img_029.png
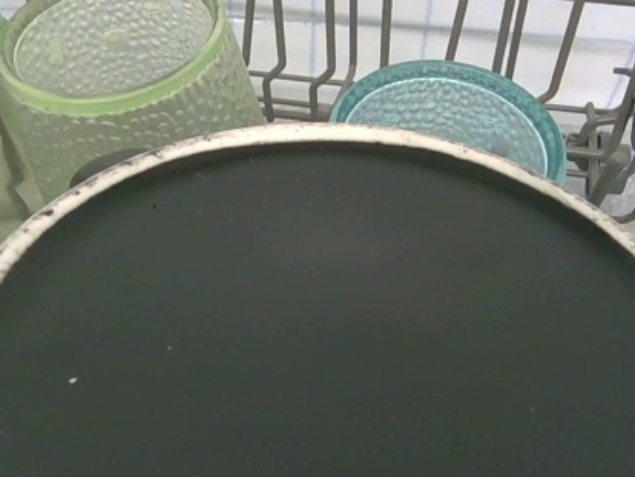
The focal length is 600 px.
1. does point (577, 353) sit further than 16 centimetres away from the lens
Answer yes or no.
No.
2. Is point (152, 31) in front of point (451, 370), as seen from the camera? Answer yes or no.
No.
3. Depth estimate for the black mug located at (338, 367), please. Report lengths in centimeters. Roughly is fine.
Approximately 8 centimetres.
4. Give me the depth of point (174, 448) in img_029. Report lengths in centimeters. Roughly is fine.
Approximately 7 centimetres.
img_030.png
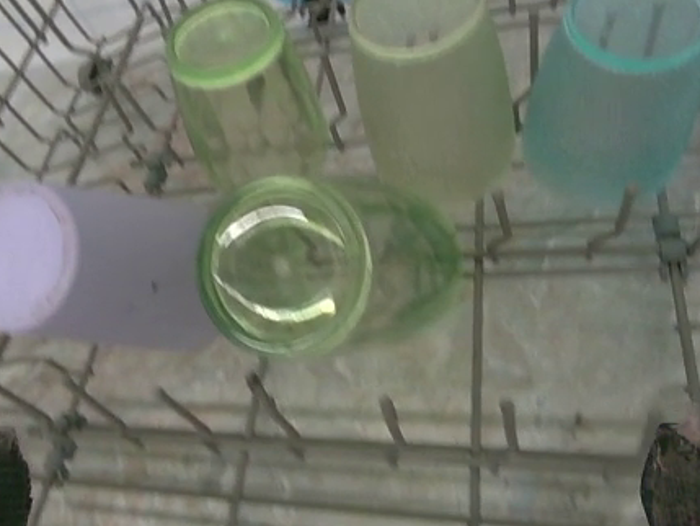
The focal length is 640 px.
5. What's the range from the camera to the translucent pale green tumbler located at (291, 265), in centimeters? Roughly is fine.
Approximately 22 centimetres.
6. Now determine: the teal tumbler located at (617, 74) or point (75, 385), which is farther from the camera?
Point (75, 385).
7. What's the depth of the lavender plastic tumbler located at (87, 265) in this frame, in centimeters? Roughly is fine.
Approximately 24 centimetres.
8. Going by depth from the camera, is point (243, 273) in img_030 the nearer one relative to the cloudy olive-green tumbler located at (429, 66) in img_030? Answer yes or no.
Yes.
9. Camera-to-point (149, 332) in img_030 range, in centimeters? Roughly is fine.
Approximately 30 centimetres.
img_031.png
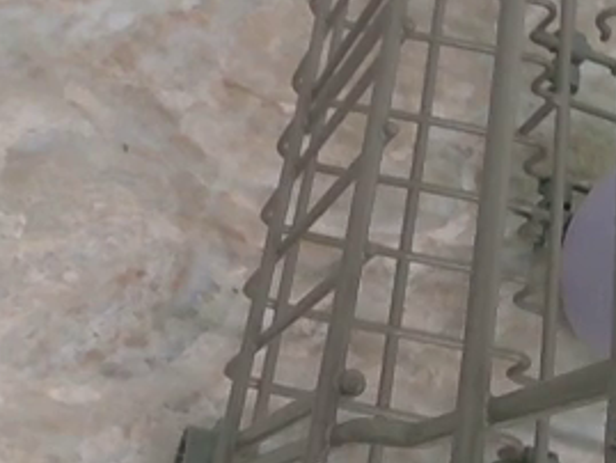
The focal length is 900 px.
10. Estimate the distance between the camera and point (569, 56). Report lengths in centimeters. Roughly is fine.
Approximately 40 centimetres.
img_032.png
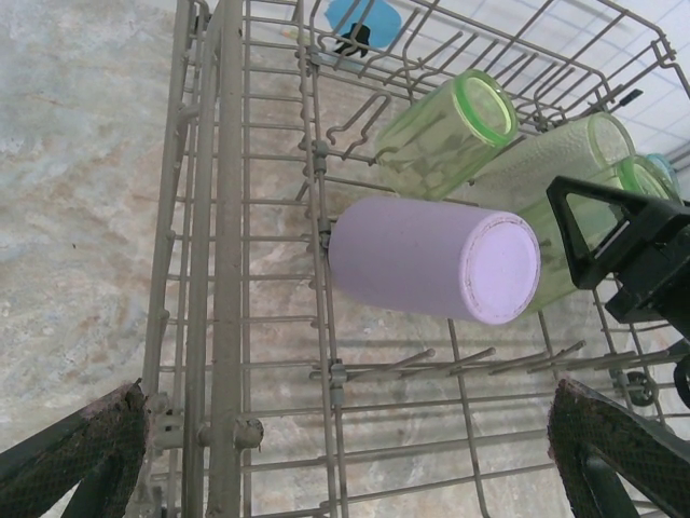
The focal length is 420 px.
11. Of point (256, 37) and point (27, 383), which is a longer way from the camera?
Point (256, 37).
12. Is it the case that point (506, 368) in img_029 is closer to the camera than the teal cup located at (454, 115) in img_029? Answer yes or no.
Yes.
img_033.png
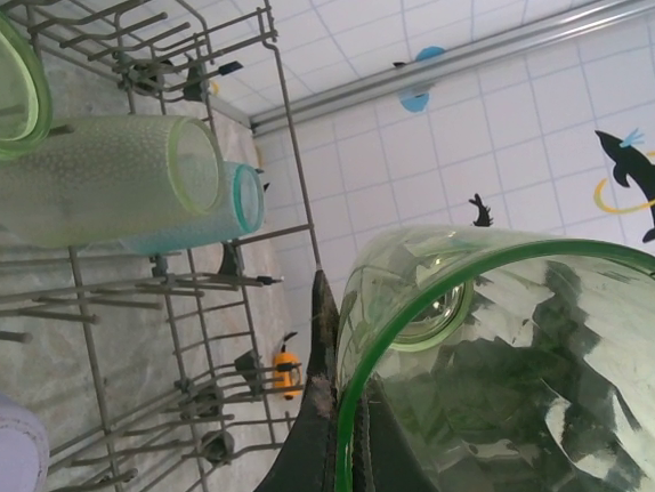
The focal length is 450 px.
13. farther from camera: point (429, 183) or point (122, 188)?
Point (429, 183).
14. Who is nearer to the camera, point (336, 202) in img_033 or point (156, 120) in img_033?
Point (156, 120) in img_033.
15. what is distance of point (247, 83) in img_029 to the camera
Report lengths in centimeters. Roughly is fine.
Approximately 16 centimetres.
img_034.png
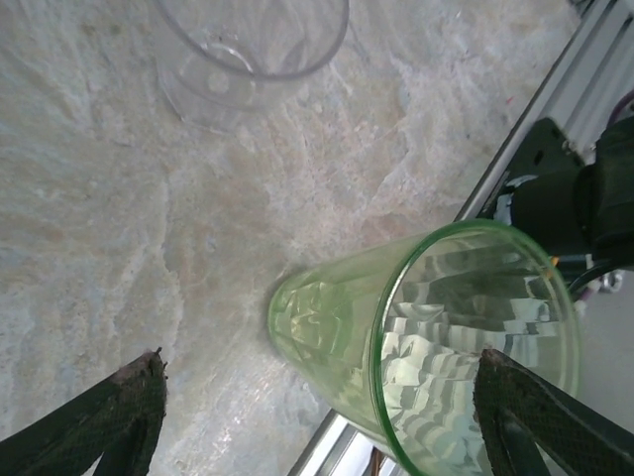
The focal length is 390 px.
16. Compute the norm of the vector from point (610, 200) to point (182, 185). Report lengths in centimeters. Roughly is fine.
Approximately 24 centimetres.
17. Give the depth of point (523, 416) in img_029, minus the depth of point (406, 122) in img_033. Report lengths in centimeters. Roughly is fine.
-66 centimetres.
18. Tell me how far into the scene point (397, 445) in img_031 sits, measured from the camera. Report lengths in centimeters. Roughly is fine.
Approximately 34 centimetres.
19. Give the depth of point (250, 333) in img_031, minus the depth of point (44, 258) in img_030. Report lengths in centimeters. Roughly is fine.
11 centimetres.
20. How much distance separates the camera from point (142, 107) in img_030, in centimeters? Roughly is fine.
Approximately 52 centimetres.
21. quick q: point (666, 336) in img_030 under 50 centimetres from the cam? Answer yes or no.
Yes.
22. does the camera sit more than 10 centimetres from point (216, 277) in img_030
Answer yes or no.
Yes.
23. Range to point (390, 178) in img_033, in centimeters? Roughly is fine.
Approximately 75 centimetres.
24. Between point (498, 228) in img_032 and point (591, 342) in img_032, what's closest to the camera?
Point (498, 228) in img_032.
